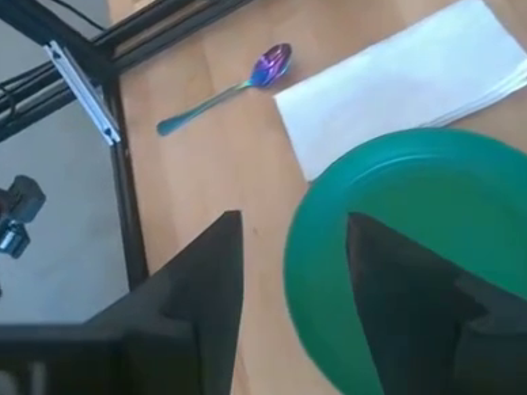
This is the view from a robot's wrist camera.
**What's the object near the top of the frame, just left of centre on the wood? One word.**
Spoon

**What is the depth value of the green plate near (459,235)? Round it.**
Roughly 39 centimetres from the viewpoint.

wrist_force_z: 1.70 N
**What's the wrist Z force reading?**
The wrist Z force reads 1.70 N.

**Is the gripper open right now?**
Yes, the jaws are apart.

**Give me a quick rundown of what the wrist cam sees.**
A light wood tabletop with a green plate on the right, a folded white napkin above it and a shiny multicoloured spoon near the top. Dark metal framing runs along the left and top left, with grey floor beyond it. Two dark gripper fingers come in from the bottom.

